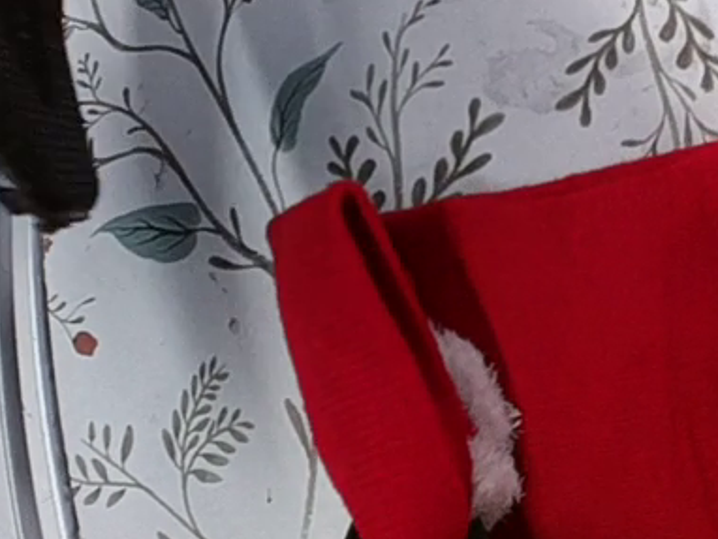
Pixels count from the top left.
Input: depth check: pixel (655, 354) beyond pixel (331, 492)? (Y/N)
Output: N
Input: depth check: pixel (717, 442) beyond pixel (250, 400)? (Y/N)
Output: N
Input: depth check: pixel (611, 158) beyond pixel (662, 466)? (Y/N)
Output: Y
